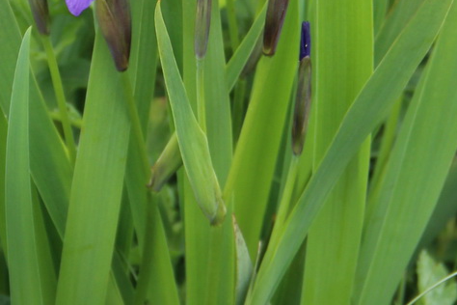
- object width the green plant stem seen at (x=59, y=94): 0.5 cm
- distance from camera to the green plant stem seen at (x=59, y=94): 53.9 cm
